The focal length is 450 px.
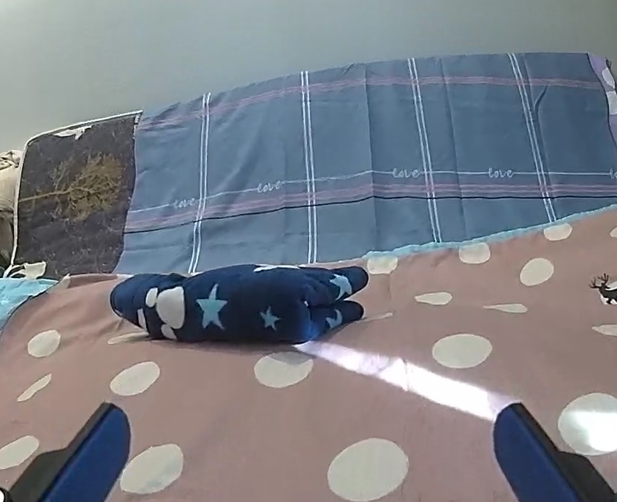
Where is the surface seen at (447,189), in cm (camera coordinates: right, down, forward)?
(34.5, -15.4, 107.6)

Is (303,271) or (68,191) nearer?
(303,271)

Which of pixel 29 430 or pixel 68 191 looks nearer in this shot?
pixel 29 430

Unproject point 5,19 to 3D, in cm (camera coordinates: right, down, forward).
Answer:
(-120.2, -94.6, 131.5)

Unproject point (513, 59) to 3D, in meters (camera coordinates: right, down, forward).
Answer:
(0.589, -0.562, 1.123)

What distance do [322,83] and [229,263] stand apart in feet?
1.833

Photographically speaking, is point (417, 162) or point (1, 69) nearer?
point (417, 162)

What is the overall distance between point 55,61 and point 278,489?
5.310ft

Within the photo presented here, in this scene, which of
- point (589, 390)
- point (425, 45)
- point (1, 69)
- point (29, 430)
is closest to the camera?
point (589, 390)

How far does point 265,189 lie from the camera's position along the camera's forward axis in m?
1.158

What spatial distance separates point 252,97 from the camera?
4.053ft

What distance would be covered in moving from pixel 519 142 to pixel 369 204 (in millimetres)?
446

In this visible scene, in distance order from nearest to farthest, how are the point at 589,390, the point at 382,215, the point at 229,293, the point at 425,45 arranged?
the point at 589,390 < the point at 229,293 < the point at 382,215 < the point at 425,45

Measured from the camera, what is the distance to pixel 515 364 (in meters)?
0.420

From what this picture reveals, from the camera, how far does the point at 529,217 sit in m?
1.021

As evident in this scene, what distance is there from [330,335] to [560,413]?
0.316m

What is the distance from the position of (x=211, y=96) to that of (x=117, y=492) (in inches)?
45.56

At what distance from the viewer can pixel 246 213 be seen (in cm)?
114.6

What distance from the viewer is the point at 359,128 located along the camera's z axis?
114.8cm

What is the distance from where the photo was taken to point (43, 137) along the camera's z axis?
51.81 inches

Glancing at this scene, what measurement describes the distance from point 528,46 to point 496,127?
0.368m

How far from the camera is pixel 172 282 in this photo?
660mm

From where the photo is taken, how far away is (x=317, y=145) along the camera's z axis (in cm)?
115.9
